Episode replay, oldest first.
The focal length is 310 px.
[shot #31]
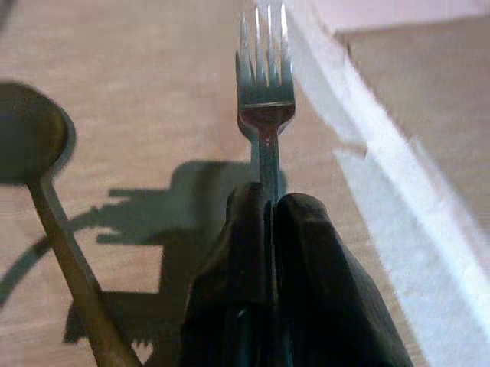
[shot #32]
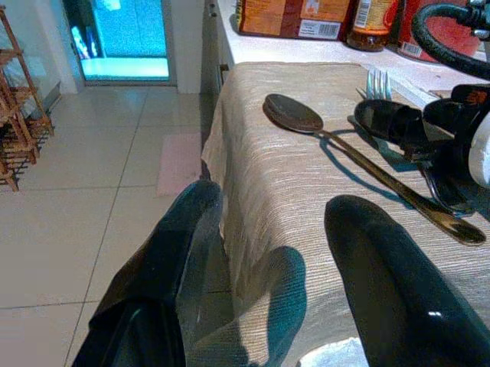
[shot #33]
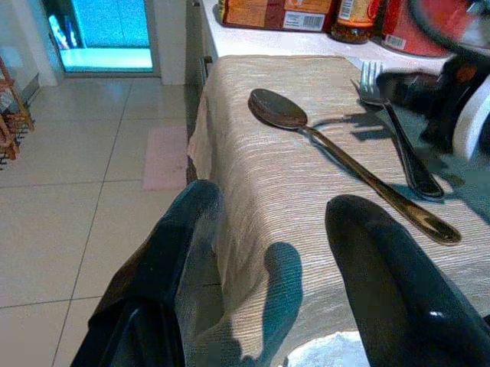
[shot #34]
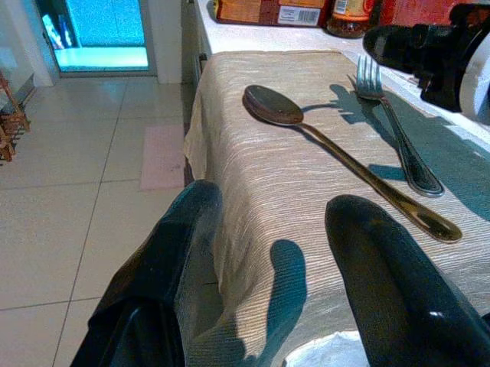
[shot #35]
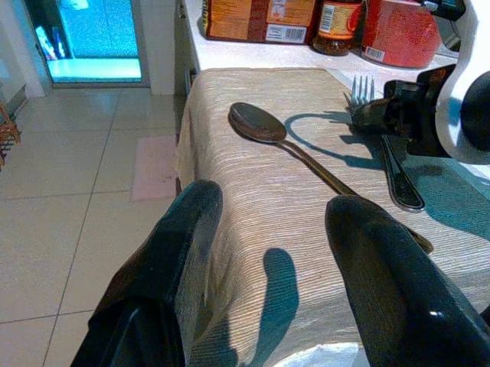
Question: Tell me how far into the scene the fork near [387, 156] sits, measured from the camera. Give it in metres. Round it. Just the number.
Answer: 0.25

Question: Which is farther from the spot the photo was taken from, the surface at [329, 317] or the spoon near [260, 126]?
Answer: spoon near [260, 126]

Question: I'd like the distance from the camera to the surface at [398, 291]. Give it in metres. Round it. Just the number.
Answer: 0.06

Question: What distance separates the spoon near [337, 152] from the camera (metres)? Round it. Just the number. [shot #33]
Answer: 0.23

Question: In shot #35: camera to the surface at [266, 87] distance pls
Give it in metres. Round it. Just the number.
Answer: 0.35

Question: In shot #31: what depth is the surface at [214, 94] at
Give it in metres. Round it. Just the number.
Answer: 0.17

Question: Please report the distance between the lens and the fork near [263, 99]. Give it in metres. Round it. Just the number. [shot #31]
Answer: 0.17

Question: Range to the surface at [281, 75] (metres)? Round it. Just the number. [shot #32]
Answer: 0.36

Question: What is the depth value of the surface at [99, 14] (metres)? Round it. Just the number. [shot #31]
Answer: 0.22

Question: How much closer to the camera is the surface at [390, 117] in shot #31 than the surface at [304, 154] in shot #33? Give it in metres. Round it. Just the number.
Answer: 0.07

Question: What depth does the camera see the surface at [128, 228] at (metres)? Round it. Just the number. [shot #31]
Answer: 0.13

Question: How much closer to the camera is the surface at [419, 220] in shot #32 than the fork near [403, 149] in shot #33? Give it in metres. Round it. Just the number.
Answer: 0.06

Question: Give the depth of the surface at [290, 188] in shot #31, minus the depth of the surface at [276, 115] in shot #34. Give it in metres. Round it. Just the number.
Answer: -0.11

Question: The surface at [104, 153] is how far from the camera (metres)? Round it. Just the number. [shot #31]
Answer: 0.15

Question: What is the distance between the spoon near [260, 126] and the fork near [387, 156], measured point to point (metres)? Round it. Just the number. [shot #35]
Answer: 0.11

